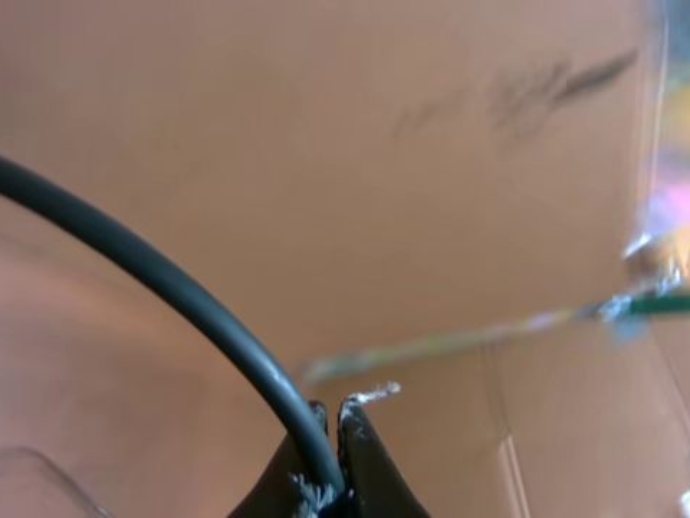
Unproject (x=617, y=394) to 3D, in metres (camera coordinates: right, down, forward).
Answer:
(0.522, 0.261, 0.896)

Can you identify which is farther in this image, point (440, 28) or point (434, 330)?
point (434, 330)

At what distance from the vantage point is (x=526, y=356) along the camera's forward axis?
3.270ft

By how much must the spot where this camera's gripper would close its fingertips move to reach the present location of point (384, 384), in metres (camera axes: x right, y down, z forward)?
(0.096, 0.264, 1.013)

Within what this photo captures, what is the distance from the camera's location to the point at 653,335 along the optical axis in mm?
911

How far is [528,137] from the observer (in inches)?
20.98

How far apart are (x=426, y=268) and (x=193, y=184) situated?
0.401 metres

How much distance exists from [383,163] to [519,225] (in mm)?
262

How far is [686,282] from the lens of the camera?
92.0cm

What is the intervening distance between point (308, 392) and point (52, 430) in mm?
670

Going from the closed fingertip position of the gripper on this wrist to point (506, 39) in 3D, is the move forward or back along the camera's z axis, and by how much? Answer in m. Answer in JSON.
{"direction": "forward", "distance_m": 0.326}

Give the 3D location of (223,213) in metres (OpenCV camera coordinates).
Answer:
(-0.156, -0.058, 0.597)

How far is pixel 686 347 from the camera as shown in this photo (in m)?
0.881

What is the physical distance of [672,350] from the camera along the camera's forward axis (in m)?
0.889

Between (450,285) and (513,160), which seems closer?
(513,160)

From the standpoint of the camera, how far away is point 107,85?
1.365 feet

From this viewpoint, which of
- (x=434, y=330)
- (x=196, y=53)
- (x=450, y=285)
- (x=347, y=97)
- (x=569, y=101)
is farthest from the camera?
(x=434, y=330)

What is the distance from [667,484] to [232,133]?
91.7 cm

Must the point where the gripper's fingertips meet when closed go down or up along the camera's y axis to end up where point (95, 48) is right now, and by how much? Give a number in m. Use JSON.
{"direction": "up", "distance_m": 0.210}

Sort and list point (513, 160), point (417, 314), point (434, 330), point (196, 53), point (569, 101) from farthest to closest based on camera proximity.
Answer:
point (434, 330)
point (417, 314)
point (513, 160)
point (569, 101)
point (196, 53)

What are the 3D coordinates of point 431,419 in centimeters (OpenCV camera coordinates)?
(19.1, 35.2, 102.7)

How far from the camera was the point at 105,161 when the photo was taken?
49.5 cm

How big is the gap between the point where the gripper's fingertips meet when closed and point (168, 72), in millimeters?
407

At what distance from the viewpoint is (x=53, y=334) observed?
61.2 cm

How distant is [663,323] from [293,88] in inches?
34.07

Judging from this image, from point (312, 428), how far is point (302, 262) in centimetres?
65.0

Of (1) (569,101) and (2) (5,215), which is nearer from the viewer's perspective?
(1) (569,101)
